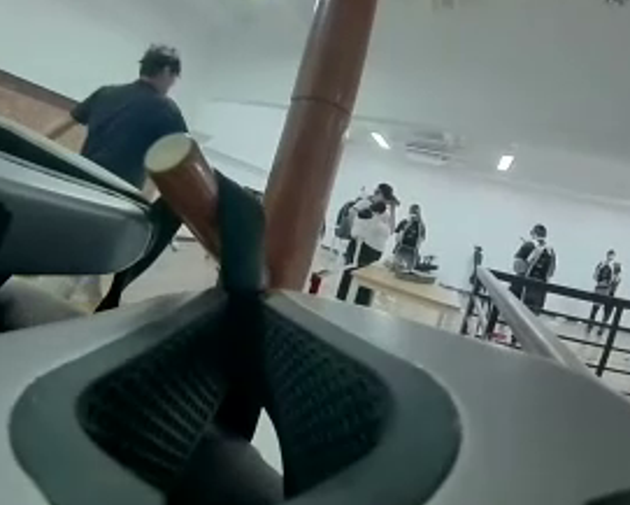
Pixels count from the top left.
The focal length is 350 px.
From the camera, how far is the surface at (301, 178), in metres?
0.160 m.
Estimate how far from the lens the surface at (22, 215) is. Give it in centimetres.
7.7 cm.
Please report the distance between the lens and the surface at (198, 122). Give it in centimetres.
431.4 cm.
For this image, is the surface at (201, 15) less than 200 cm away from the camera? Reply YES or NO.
NO.
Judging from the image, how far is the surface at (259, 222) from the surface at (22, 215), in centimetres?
7.3 cm.
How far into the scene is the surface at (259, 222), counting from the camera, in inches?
4.7 in.
